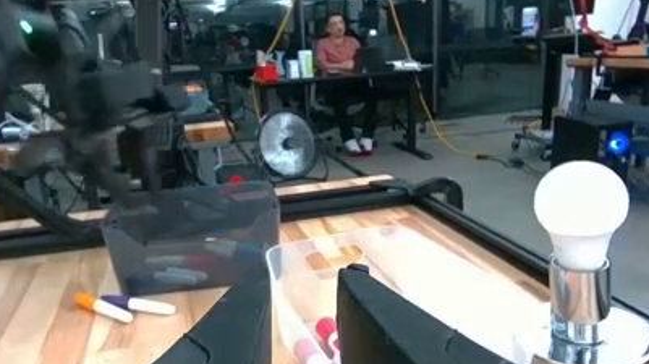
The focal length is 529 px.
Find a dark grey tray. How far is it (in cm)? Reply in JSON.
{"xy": [185, 238], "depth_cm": 55.3}
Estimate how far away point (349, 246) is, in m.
0.67
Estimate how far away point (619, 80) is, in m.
3.25
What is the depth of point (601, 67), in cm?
319.6
